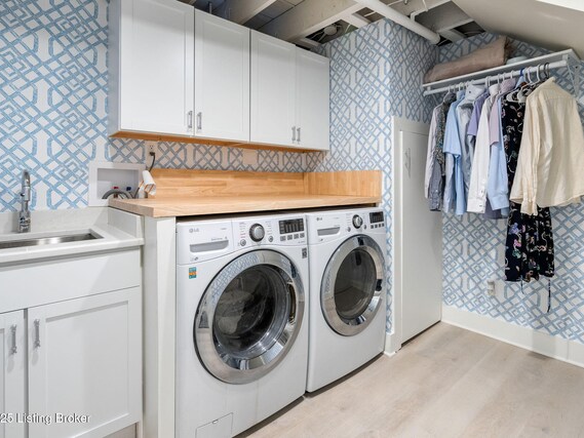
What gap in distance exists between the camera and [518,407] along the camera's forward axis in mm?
1766

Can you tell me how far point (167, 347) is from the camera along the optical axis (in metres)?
1.42

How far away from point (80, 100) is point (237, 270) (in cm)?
138

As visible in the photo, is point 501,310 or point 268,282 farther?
point 501,310

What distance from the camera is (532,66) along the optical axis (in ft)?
6.82

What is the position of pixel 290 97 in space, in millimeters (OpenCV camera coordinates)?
(-5, -891, 2467)

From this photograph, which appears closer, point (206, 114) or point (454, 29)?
point (206, 114)

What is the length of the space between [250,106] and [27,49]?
1.20m

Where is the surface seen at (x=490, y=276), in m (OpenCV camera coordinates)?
(1.57, 0.46, 2.60)

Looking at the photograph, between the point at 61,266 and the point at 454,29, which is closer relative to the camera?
the point at 61,266

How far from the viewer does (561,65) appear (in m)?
1.90

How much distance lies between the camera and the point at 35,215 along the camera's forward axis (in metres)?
1.84

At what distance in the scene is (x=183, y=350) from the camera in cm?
142

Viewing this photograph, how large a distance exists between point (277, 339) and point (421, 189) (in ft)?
5.34

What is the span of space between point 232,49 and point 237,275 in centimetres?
147

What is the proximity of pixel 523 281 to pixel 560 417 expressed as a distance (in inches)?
32.4

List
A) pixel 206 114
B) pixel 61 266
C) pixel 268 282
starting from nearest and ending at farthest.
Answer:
pixel 61 266, pixel 268 282, pixel 206 114

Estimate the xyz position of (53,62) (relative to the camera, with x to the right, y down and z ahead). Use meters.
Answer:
(-1.29, -0.85, 1.87)

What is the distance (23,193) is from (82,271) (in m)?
0.68

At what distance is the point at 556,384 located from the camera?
6.46 feet

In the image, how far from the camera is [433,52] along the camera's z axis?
2.79 meters

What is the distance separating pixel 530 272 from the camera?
2060 millimetres

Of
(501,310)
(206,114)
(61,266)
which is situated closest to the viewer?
(61,266)
